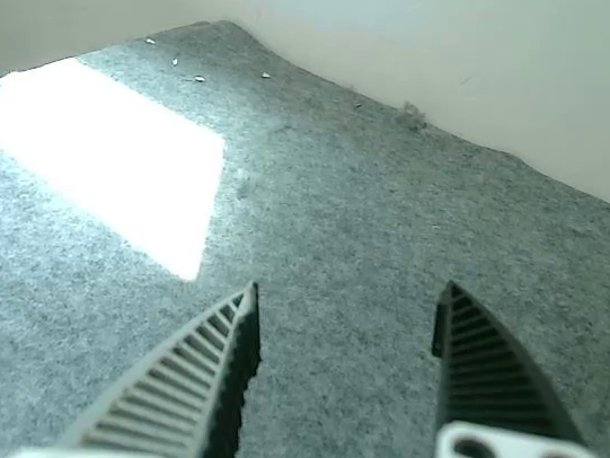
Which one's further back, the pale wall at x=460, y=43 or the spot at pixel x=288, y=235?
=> the pale wall at x=460, y=43
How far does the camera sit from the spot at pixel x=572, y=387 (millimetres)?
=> approximately 293 mm
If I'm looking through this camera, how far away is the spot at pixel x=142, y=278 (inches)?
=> approximately 11.6 in
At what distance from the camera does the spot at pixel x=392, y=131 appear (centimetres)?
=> approximately 46.7 cm
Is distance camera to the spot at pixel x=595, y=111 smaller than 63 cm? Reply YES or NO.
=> YES
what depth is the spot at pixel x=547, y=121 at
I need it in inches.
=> approximately 17.9 in
